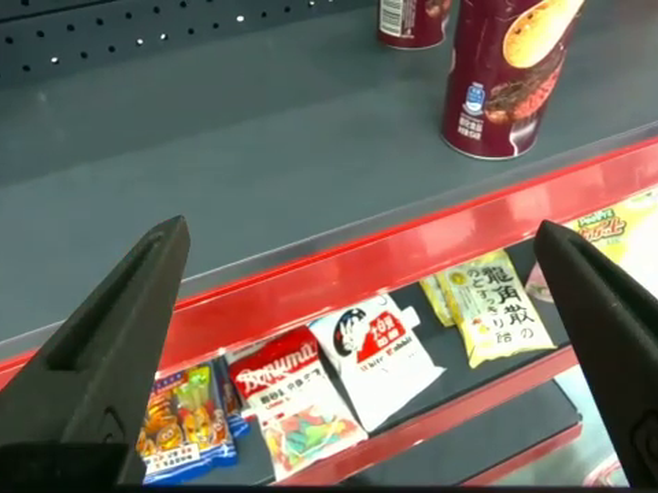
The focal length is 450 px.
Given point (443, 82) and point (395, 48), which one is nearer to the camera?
point (443, 82)

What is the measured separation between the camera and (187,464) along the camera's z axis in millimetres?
540

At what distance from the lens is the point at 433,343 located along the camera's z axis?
0.661 m

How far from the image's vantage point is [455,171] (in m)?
0.292

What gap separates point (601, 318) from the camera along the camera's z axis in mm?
97

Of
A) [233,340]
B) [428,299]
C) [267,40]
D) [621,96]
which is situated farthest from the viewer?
[428,299]

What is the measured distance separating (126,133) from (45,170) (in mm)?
63

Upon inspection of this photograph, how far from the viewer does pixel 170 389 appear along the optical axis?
0.593 meters

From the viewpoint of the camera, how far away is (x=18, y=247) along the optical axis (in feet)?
0.902

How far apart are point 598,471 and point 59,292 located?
45.76 inches

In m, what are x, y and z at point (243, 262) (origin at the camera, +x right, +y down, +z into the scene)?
(-0.047, 0.009, 0.250)

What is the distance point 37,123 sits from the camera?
0.368 meters

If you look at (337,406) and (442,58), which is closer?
(442,58)

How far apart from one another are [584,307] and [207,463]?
54.8cm

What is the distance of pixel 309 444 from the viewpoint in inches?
22.29

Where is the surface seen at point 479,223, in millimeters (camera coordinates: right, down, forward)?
(96, -14, 285)

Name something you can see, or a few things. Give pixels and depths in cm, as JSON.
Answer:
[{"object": "grey shelf", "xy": [236, 178], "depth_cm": 30.5}, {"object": "dark red can", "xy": [505, 82], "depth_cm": 25.9}]

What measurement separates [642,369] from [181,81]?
405mm
